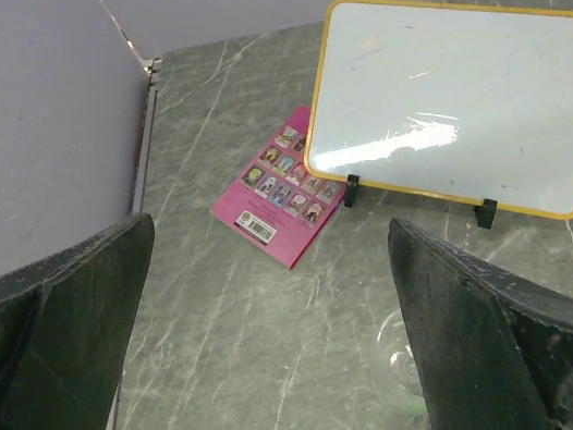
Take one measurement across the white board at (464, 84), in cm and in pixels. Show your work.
True size ≈ 20.9 cm
Endpoints: (447, 199), (477, 7)
Size in pixels = √((477 − 447)² + (199 − 7)²) = 194 px
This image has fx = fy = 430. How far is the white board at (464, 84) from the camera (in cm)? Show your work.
Distance from the camera = focal length × true size ÷ size in pixels = 430 × 20.9 ÷ 194 = 46.3 cm
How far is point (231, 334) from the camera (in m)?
0.469
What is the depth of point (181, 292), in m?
0.506
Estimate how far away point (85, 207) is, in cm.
51.4
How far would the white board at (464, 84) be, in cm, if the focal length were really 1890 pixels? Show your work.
Distance from the camera = focal length × true size ÷ size in pixels = 1890 × 20.9 ÷ 194 = 203.6 cm
